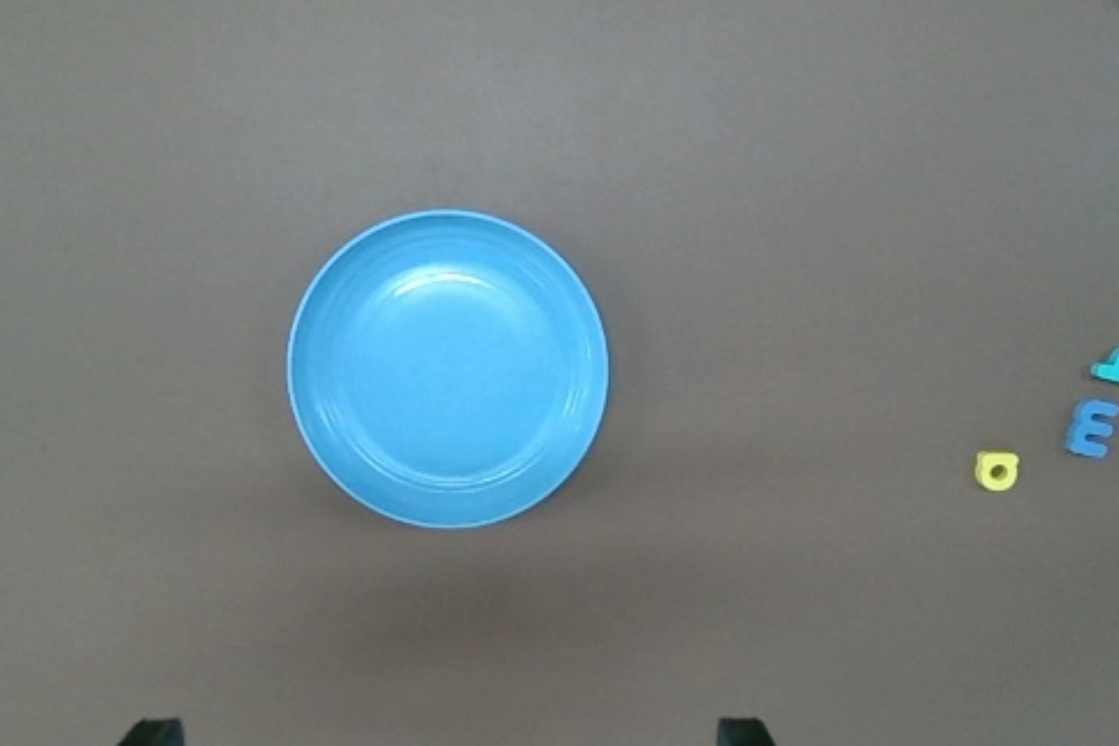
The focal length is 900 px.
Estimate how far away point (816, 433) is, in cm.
58.5
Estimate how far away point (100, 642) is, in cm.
60.3
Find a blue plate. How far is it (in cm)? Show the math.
Position in the image: (449, 342)
Endpoints: (289, 369), (607, 369)
Apparent span = 607 - 289 = 318 px
Real span ~ 19.6 cm
Distance from the camera = focal length * real span / apparent span = 900 * 19.6 / 318 = 55.5 cm
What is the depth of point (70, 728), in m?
0.612
